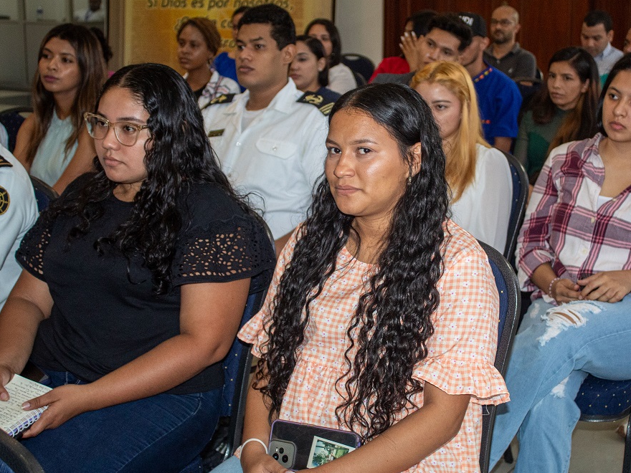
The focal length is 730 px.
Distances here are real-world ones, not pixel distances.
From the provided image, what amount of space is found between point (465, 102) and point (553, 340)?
37.8 inches

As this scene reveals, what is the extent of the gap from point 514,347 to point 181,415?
85 cm

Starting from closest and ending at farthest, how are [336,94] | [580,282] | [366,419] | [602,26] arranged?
[366,419]
[580,282]
[336,94]
[602,26]

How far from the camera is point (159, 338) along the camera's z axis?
5.07 feet

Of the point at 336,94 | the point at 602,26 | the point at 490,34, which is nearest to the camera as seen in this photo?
the point at 336,94

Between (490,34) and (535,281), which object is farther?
(490,34)

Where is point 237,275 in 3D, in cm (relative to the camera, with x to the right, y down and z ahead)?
(-16, 8, 149)

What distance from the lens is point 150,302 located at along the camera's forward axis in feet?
5.05

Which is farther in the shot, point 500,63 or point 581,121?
point 500,63

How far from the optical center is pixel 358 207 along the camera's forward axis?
1.31m

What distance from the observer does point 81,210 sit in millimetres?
1644

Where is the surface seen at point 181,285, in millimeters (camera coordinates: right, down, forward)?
(-275, 101, 1505)

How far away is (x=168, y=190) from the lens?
155 centimetres

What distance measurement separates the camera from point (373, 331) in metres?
1.30

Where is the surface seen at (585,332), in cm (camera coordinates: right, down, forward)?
(66, 24, 180)

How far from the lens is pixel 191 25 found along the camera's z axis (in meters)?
4.48

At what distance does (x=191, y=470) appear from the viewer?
1.60 metres

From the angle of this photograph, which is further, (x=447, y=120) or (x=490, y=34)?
(x=490, y=34)

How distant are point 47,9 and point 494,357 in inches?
344

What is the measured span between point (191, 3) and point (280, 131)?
4.88m

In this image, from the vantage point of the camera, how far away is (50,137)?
9.93 ft

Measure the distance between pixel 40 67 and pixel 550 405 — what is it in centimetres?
234

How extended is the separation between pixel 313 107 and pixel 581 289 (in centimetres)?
120
